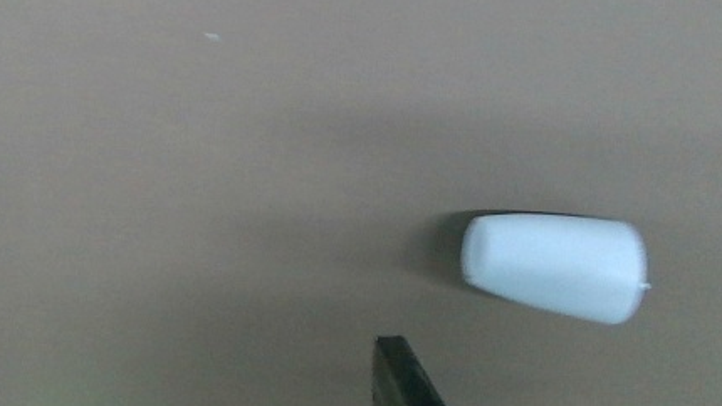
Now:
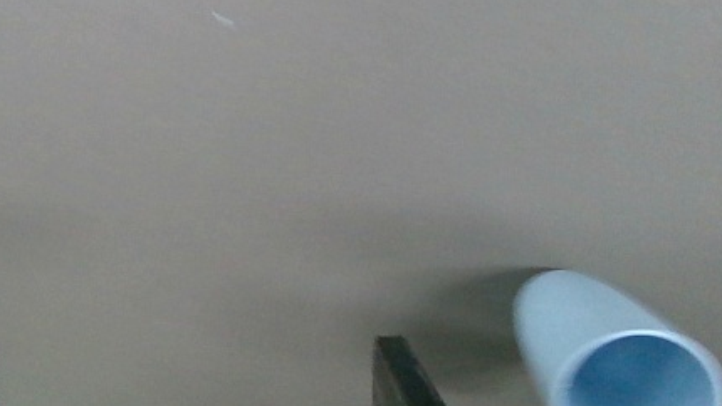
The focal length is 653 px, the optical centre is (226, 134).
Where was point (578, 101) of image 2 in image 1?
[502, 72]
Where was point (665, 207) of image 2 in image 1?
[577, 147]
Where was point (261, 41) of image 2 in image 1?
[241, 53]
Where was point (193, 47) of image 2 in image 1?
[186, 65]
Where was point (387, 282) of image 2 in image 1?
[365, 233]
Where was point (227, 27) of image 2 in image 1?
[212, 45]
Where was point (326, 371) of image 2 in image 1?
[324, 309]
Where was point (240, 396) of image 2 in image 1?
[258, 338]
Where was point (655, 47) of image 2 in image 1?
[558, 23]
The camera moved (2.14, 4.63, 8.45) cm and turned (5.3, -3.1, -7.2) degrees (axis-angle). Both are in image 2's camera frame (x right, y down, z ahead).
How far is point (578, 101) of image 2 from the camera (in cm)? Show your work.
In image 1: (502, 72)
Lens distortion: small
Corrected for the turn = (502, 72) rotated by (-5.3, 3.1, 7.2) degrees = (546, 170)
Shift in y = 170 - 101 = 69 px
Pixels from centre = 170 - 134 = 36 px
Depth = (focal length * move down - pixels from centre * move ahead) / shift = (653 * 4.63 - 36 * 8.45) / 69 = (3023.39 - 304.2) / 69 = 2719.19 / 69 = 39.4 cm
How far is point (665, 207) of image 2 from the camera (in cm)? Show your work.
In image 1: (577, 147)
Lens distortion: small
Corrected for the turn = (577, 147) rotated by (-5.3, 3.1, 7.2) degrees = (619, 257)
Shift in y = 257 - 207 = 50 px
Pixels from centre = 257 - 134 = 123 px
Depth = (focal length * move down - pixels from centre * move ahead) / shift = (653 * 4.63 - 123 * 8.45) / 50 = (3023.39 - 1039.35) / 50 = 1984.04 / 50 = 39.7 cm
